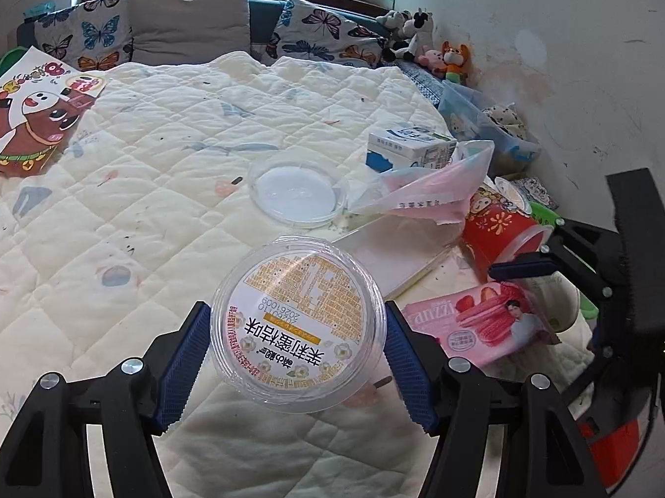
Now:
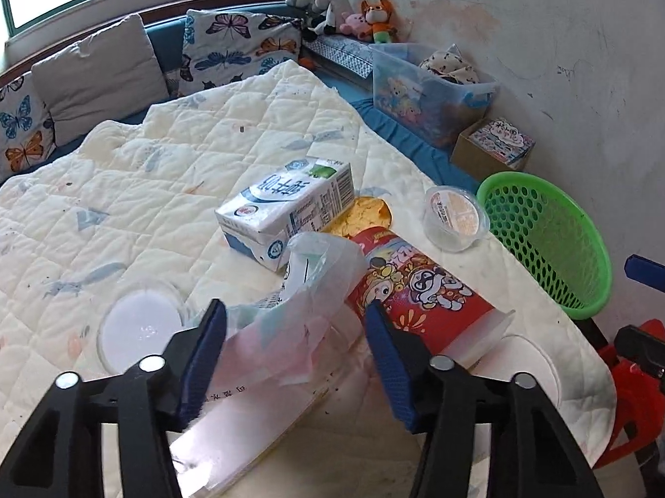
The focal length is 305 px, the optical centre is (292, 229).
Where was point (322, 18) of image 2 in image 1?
[405, 44]
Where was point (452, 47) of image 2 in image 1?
[511, 105]
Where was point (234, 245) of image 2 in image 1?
[371, 163]
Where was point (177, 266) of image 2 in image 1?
[326, 162]
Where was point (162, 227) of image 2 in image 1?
[309, 136]
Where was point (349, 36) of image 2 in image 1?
[424, 67]
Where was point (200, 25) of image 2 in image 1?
[298, 13]
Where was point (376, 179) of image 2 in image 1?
hidden
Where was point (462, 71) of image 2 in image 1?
[515, 127]
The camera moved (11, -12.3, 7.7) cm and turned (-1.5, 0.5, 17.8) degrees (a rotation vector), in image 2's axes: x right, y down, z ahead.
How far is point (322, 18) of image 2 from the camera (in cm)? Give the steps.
Match in image 1: (405, 44)
Lens distortion: too large to triangulate
Depth ≈ 128.4 cm
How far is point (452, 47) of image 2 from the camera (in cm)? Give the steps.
Match in image 1: (511, 105)
Lens distortion: too large to triangulate
Depth ≈ 86.4 cm
